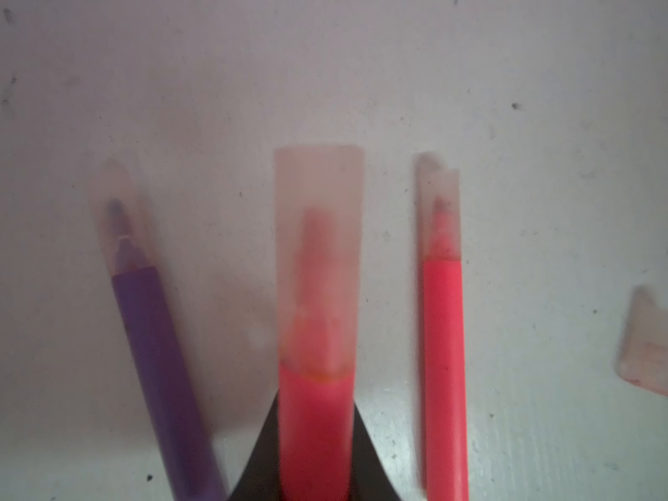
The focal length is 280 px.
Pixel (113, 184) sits 10.4 cm from the camera.
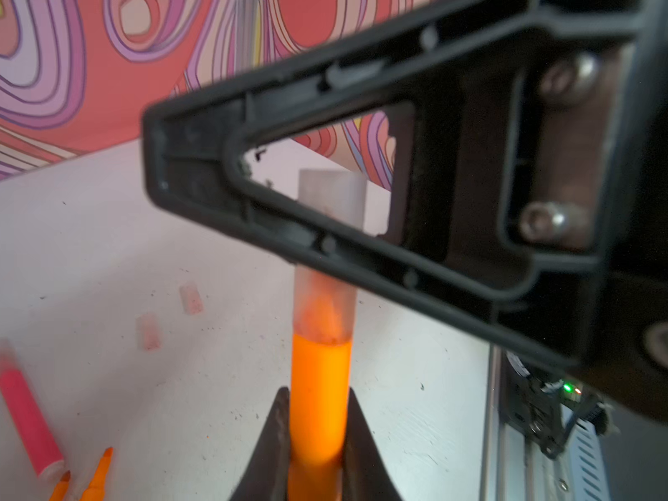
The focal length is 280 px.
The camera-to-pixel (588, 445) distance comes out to 36.4 cm.
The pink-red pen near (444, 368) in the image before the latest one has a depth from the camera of 11.6 cm.
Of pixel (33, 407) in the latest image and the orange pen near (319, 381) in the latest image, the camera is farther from pixel (33, 407) in the latest image.
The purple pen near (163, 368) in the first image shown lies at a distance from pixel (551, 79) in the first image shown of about 21.2 cm.
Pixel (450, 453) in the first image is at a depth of 11.4 cm.
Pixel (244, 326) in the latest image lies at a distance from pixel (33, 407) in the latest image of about 18.9 cm.
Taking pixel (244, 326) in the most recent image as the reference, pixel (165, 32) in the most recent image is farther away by 18.1 cm.
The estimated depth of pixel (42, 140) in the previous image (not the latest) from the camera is 10.0 cm.
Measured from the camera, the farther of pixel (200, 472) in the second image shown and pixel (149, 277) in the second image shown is pixel (149, 277) in the second image shown.
